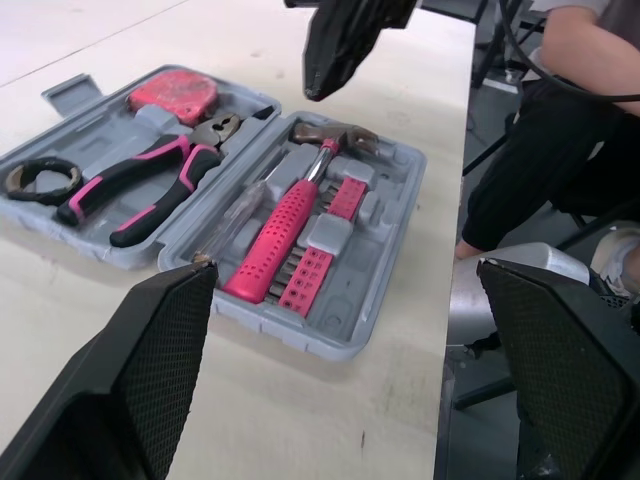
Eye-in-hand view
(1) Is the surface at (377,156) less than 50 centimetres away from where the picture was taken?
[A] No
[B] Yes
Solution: B
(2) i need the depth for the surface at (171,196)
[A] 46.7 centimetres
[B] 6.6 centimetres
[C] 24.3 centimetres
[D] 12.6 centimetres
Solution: C
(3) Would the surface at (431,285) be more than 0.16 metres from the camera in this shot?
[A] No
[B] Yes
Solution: B
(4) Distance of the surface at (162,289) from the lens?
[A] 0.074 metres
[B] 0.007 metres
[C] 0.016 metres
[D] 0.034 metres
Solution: A
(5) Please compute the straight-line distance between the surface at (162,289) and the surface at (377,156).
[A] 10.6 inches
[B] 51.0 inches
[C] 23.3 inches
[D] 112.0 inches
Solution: A
